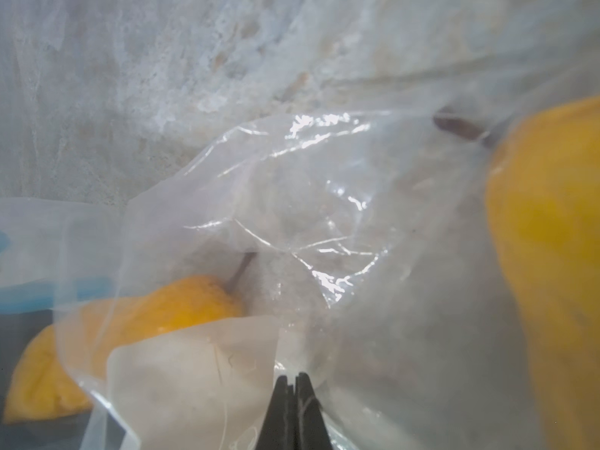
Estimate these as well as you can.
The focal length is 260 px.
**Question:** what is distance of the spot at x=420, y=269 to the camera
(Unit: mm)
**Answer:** 80

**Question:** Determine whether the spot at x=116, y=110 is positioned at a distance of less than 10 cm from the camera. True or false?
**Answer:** False.

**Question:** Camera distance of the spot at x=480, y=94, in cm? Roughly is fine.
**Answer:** 7

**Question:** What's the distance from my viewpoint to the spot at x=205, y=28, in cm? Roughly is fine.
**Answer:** 11

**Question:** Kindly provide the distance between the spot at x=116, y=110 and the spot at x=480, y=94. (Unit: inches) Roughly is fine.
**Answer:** 7

